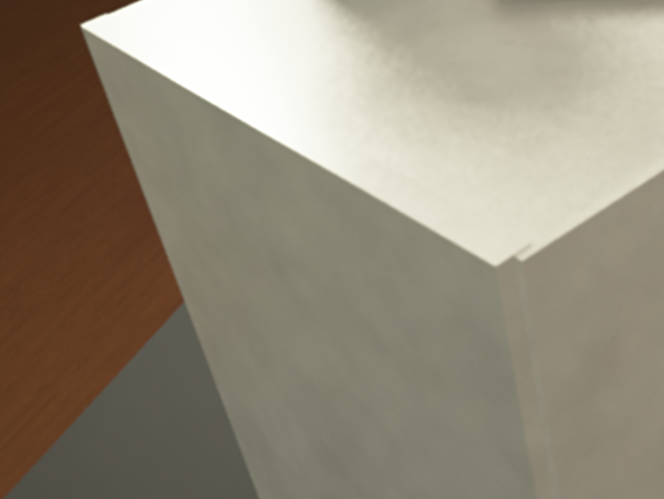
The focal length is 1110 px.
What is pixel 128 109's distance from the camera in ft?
1.75

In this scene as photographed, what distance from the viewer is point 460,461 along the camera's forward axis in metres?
0.40

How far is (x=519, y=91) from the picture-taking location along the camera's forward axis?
15.14 inches

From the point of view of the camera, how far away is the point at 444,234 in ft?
1.06
